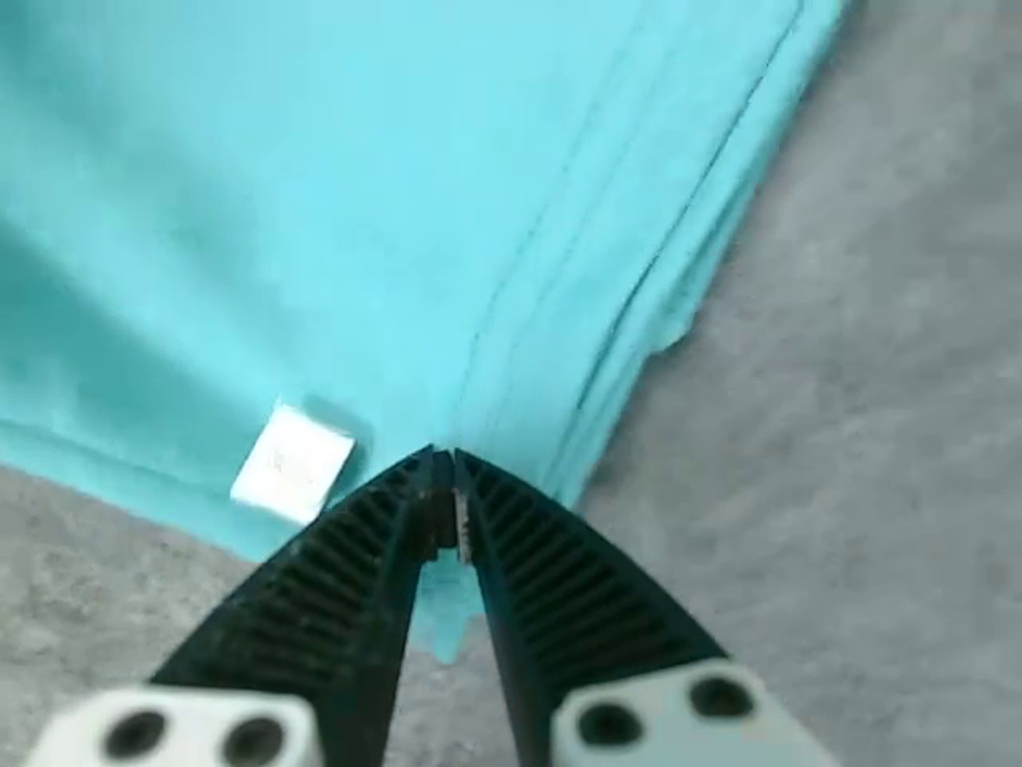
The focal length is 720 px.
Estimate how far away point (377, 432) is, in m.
0.147
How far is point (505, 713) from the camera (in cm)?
17.6
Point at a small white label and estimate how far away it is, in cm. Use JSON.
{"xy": [293, 464], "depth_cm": 14.7}
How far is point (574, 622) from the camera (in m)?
0.091
